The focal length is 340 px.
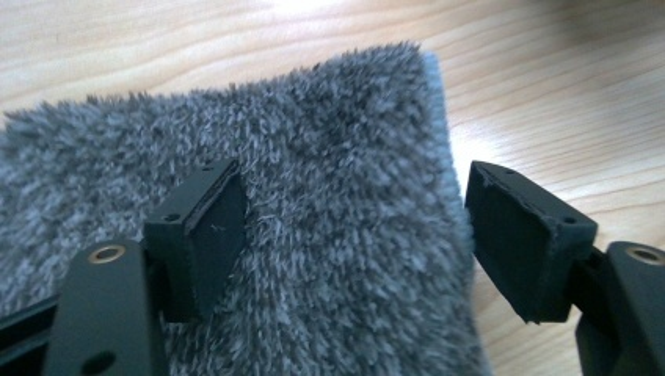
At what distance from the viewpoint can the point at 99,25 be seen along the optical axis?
14.9cm

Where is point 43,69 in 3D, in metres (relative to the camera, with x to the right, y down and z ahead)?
(-0.118, -0.048, 0.137)

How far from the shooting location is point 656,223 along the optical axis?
0.376 ft

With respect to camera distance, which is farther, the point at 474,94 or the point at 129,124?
the point at 474,94

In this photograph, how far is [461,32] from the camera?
15.2 cm

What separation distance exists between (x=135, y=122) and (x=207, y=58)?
46 mm

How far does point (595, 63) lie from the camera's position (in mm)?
146

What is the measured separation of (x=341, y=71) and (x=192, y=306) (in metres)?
0.08

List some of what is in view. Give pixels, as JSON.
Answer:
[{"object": "grey cloth", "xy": [314, 195]}]

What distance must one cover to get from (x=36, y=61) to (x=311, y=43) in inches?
4.45

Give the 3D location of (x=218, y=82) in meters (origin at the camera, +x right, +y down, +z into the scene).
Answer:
(-0.046, -0.043, 0.136)

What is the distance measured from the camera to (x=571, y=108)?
0.14m

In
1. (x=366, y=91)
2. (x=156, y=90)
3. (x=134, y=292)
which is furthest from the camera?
(x=156, y=90)

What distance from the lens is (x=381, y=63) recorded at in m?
0.11

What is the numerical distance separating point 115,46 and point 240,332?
134 mm

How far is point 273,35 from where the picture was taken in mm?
148

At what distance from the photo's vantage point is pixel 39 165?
0.10 meters

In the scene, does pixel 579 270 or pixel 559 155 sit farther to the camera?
pixel 559 155
